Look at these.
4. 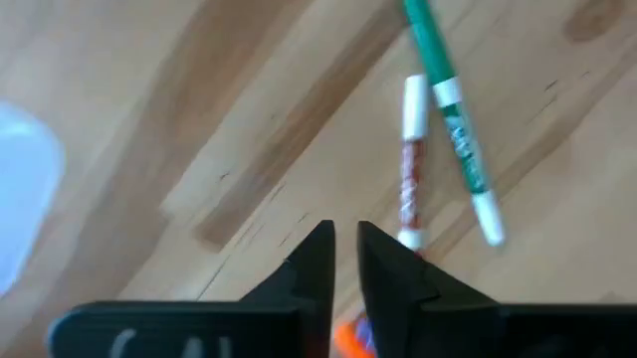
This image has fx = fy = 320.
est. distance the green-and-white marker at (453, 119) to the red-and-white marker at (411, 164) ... 0.03 m
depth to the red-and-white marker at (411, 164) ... 0.17 m
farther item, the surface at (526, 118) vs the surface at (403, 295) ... The surface at (526, 118)
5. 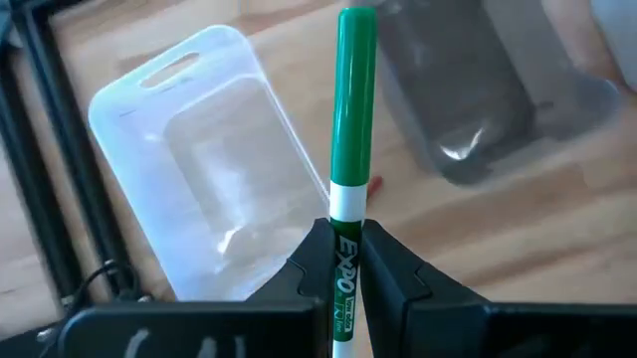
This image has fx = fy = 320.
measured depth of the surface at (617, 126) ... 0.29 m
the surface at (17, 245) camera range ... 0.33 m
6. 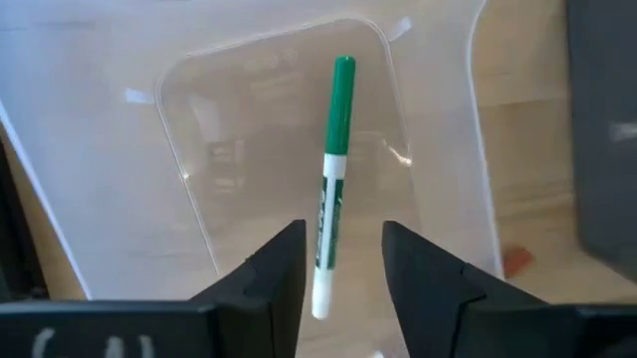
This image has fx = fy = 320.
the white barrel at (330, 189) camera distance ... 0.17 m
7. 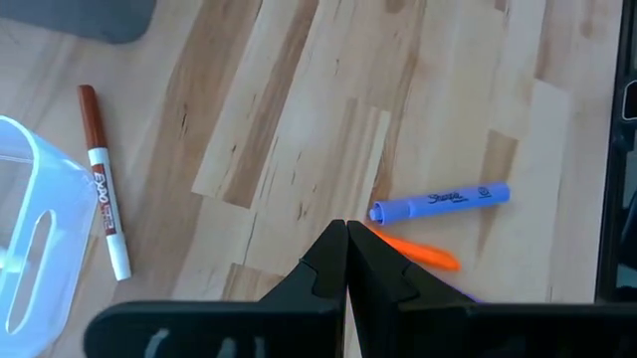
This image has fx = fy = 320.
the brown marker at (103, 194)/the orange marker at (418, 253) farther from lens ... The orange marker
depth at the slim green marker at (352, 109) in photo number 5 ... 0.09 m
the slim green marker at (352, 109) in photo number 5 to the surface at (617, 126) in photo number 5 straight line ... 0.33 m
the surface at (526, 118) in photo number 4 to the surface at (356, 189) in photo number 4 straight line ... 0.09 m
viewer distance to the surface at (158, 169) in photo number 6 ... 0.16 m
